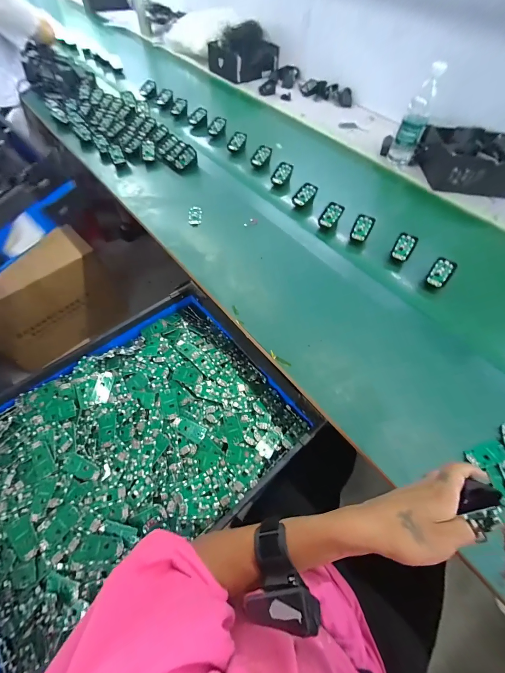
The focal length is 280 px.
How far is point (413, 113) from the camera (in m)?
0.729
